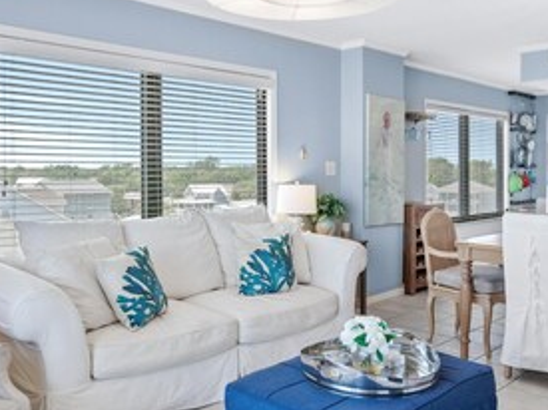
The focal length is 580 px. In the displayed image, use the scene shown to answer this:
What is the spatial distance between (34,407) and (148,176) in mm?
1872

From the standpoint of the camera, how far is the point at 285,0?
1998 millimetres

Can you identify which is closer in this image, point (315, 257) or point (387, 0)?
point (387, 0)

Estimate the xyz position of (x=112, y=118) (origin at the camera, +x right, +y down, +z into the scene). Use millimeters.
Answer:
(-1093, -595, 3867)

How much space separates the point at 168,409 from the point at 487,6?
339 centimetres

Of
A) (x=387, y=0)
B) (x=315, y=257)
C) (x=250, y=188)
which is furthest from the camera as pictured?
(x=250, y=188)

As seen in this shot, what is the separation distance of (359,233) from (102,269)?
2.92 meters

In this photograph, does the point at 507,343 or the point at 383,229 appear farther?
the point at 383,229

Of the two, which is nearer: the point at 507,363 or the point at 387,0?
the point at 387,0

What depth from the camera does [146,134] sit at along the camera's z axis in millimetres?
4066

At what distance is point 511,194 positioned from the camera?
8.19 metres

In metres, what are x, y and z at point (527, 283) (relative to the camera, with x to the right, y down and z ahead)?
(1.46, 0.45, 3.38)

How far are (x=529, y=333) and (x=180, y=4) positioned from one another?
3126mm

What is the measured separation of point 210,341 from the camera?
306 centimetres

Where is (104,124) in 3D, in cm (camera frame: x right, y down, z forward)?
(-114, -55, 383)

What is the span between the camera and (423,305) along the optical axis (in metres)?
5.44

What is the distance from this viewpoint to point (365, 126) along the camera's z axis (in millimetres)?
5304

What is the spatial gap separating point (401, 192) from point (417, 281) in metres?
0.93

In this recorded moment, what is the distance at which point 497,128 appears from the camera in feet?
26.3

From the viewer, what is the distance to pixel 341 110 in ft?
17.7

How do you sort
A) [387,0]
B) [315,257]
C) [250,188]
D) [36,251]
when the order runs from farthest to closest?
[250,188] > [315,257] > [36,251] > [387,0]

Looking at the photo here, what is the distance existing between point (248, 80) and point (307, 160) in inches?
37.0

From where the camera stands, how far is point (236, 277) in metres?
3.80
